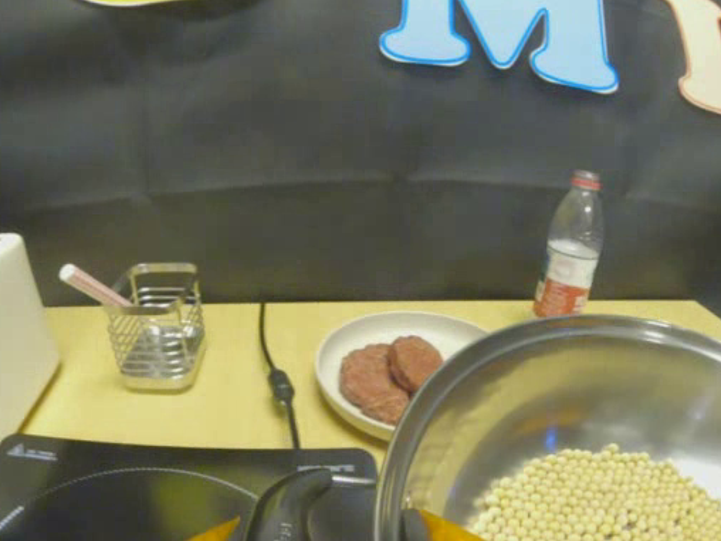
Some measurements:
Query: What's the 3D distance pixel [310, 9] to the pot at pixel [630, 472]? I need it in cm. Number only.
Result: 58.2
Query: Check whether the distance from the camera to the pot at pixel [630, 472] exceeds 9 cm. True or false?
Result: true
Query: Tell me how far it is between pixel [7, 119] and pixel [649, 401]. I need it in cm. Number only.
Result: 71.3
Query: Compute the depth of pixel [508, 435] in camera coordinates. I need it in cm. Number only.
Result: 20.6
Query: I need to know: is pixel [7, 119] over 20 cm from the camera? True or false?
Result: true
Query: How far is it from pixel [237, 9] over to pixel [507, 296]? I need it in cm. Number only.
Result: 57.4
